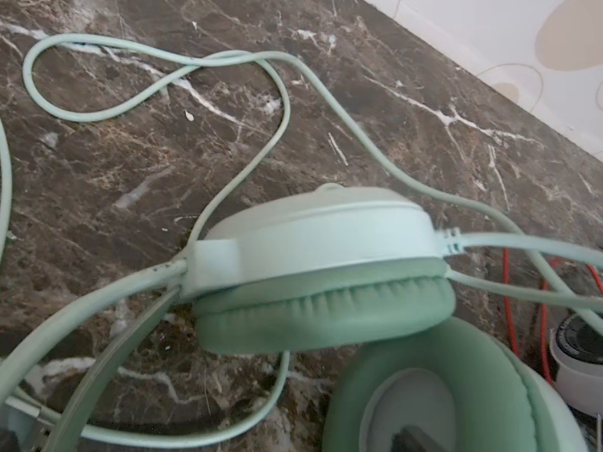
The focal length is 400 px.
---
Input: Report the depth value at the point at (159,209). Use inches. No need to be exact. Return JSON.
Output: {"answer_in": 8}
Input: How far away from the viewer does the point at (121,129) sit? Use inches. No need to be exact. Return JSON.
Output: {"answer_in": 8}
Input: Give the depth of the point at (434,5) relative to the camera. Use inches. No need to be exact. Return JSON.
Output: {"answer_in": 17}
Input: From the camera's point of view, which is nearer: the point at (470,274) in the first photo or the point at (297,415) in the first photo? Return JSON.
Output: {"answer": "point at (297,415) in the first photo"}
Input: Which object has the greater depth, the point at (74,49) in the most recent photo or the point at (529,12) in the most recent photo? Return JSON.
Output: {"answer": "point at (529,12) in the most recent photo"}
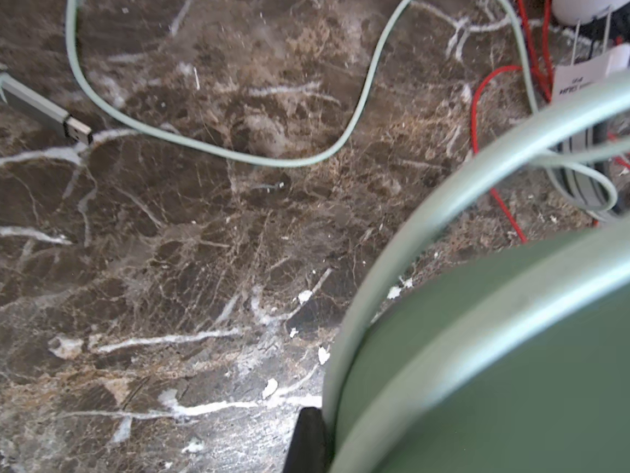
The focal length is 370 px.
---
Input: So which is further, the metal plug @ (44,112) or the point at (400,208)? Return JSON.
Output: {"answer": "point at (400,208)"}
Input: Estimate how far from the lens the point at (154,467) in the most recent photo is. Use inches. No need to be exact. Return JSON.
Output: {"answer_in": 9}
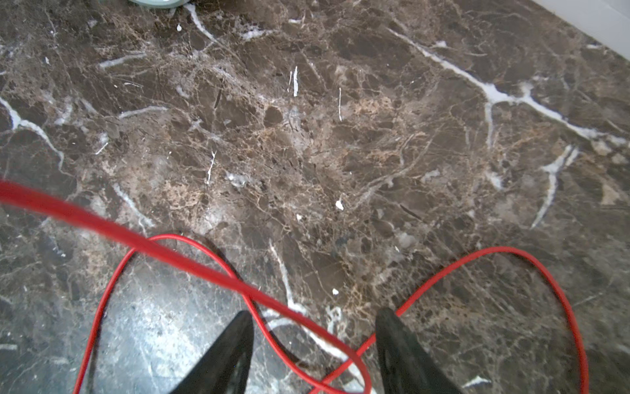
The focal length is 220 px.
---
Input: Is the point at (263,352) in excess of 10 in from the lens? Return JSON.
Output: {"answer": false}
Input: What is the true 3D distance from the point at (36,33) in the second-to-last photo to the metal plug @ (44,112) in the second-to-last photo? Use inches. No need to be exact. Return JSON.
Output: {"answer_in": 2}
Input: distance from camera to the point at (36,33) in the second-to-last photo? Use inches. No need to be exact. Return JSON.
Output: {"answer_in": 8}
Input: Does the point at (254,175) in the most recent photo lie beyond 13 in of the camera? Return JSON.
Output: {"answer": false}
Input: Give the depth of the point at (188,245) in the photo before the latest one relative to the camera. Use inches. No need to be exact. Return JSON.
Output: {"answer_in": 9}
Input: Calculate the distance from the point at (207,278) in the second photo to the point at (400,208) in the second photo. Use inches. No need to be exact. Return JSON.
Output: {"answer_in": 5}
